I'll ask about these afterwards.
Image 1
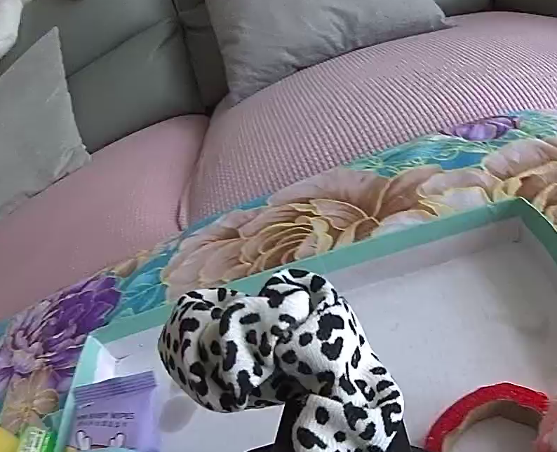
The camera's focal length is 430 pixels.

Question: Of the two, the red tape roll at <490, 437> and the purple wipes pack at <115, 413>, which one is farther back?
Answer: the purple wipes pack

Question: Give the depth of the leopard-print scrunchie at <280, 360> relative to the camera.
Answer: around 96 mm

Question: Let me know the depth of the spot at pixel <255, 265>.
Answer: around 313 mm

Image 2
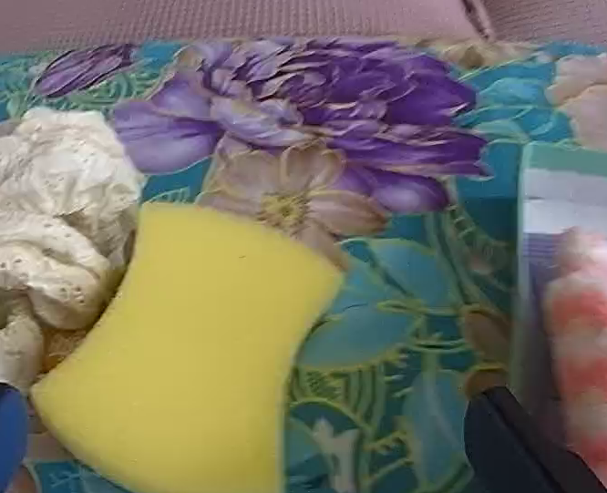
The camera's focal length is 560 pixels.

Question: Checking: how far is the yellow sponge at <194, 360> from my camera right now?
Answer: around 160 mm

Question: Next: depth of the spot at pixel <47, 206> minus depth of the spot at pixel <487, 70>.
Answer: around -140 mm

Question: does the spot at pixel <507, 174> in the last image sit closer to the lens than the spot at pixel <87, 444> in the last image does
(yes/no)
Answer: no

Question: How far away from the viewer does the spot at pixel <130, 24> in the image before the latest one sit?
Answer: around 927 mm

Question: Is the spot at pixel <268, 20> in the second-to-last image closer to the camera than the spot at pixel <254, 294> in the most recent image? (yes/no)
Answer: no

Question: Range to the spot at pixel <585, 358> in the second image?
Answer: around 125 mm

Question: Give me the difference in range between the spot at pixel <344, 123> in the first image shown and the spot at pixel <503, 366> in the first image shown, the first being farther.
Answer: around 306 mm

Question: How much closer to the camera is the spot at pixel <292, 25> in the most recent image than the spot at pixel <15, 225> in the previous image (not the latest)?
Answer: 316 mm

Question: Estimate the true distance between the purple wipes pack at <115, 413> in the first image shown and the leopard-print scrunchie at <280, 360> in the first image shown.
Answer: around 167 mm

